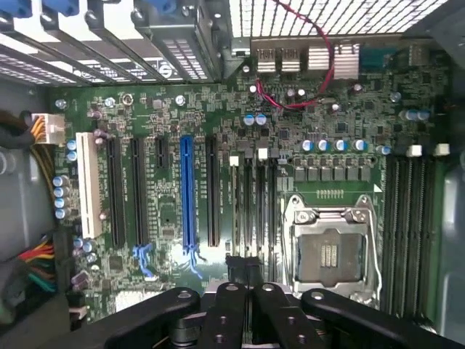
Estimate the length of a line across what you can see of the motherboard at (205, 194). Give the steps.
Physical size ~ 30.7 cm
Edges: (59, 202), (435, 182)
Size in pixels = sqrt((435 - 59)**2 + (202 - 182)**2) = 377 px
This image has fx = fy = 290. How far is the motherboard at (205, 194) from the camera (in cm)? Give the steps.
Depth = focal length * physical size / size in pixels = 290 * 30.7 / 377 = 23.6 cm
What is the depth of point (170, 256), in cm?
24.7
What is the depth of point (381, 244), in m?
0.237
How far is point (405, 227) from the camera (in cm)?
23.2
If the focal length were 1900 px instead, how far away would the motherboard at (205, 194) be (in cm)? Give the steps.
Depth = focal length * physical size / size in pixels = 1900 * 30.7 / 377 = 154.7 cm
